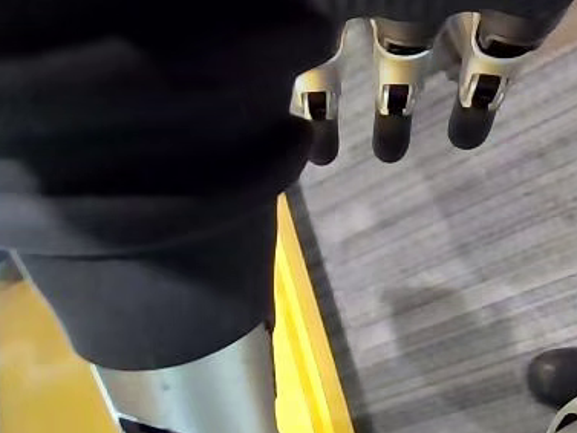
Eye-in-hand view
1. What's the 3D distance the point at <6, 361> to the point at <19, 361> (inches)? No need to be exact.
1 inch
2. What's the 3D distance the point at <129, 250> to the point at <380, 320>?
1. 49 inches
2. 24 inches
2. 24 inches
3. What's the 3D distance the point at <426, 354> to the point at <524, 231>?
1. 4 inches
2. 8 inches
2. 8 inches
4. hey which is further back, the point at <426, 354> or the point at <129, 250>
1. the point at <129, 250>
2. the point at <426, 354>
2. the point at <426, 354>
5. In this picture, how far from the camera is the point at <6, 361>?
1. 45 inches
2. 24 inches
2. 24 inches
